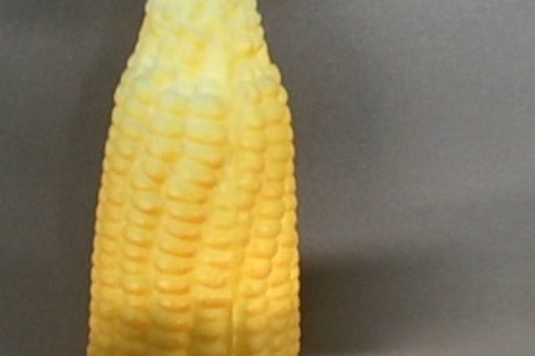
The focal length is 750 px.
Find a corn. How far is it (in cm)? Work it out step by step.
Pixel: (195, 291)
Endpoints: (93, 255), (297, 255)
Size in pixels = 297 - 93 = 204 px
True size: about 4.3 cm
Depth = focal length * true size / size in pixels = 750 * 4.3 / 204 = 15.8 cm
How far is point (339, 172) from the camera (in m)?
0.183
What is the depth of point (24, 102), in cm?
17.4
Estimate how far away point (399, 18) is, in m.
0.172
